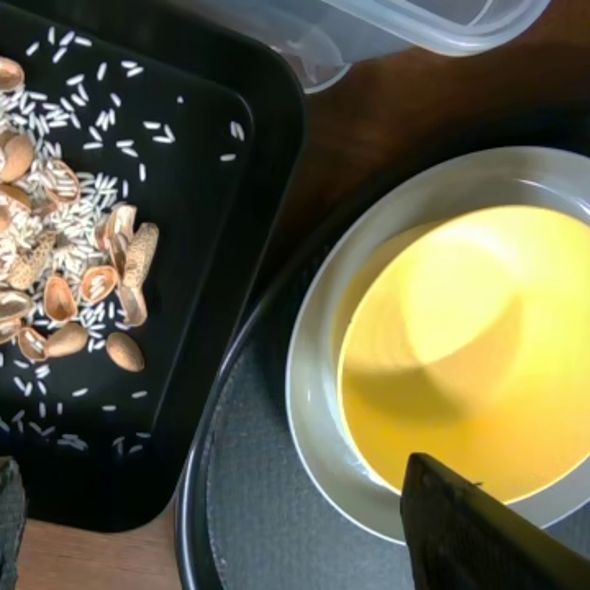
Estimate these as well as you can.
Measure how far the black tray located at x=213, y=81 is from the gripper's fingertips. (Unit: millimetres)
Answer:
160
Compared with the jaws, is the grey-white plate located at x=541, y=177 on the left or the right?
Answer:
right
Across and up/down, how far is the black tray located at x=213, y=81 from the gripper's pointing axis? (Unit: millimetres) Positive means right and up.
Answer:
(-1, 57)
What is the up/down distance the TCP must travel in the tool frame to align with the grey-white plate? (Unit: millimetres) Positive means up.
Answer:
19
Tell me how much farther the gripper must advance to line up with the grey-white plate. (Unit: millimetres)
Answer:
154
